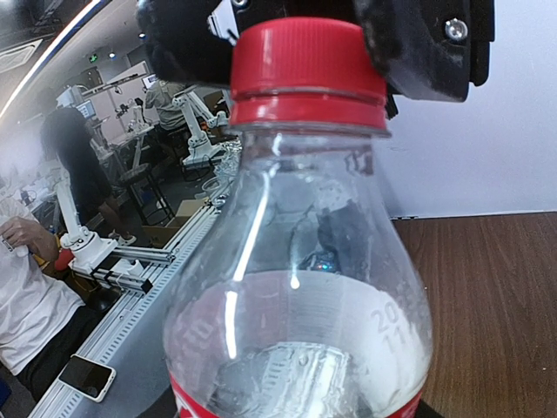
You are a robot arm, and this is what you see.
What's the camera's distance to the bottle at pixel (x=300, y=287)? Report lengths in cm. Number only.
5.8
Could you figure out which of the surface at (x=310, y=201) and the surface at (x=112, y=178) is farther away?
surface at (x=112, y=178)
Between the surface at (x=412, y=163) and the surface at (x=298, y=338), what's closest to the camera?
surface at (x=298, y=338)
The surface at (x=29, y=172) — depth? Report lengths in cm. Number only.
217.0
Give me the depth of the surface at (x=454, y=13). Report lengths in cm. Number only.
6.3
